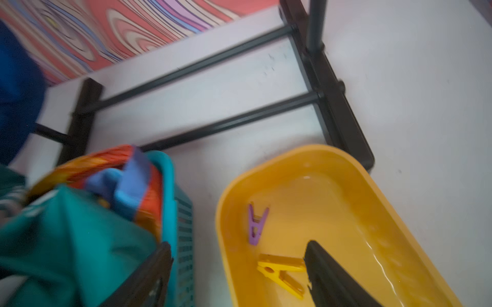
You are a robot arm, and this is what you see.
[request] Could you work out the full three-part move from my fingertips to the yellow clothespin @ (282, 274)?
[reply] 2.1 in to the right, 5.2 in down and 2.6 in forward
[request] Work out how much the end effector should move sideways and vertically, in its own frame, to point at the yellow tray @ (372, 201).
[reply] 5.4 in to the right and 1.3 in down
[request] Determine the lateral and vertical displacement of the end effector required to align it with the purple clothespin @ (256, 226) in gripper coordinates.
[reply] 1.0 in to the right and 4.1 in down
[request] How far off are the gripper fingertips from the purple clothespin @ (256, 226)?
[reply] about 6.0 in
